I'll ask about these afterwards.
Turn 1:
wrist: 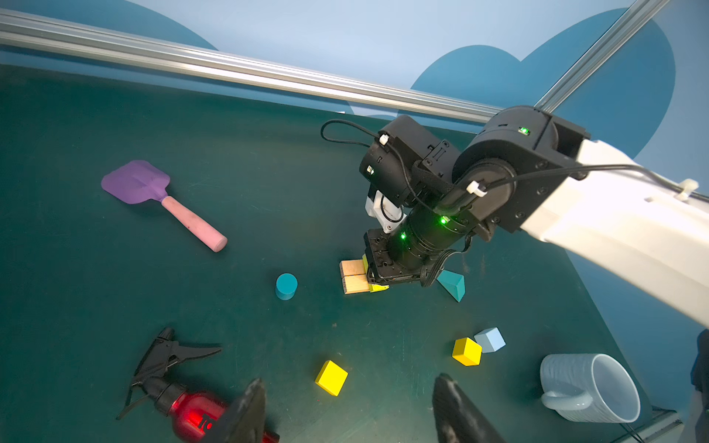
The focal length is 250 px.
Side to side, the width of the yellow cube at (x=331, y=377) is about 3.5 centimeters.
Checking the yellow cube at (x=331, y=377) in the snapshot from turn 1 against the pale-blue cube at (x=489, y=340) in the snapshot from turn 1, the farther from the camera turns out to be the pale-blue cube.
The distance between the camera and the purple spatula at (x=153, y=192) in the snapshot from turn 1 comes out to 36.3 centimeters.
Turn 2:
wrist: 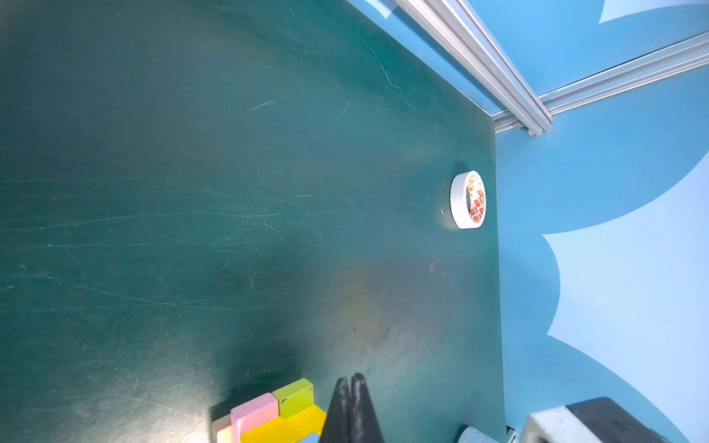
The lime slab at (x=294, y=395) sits 19.3 centimeters from the camera.
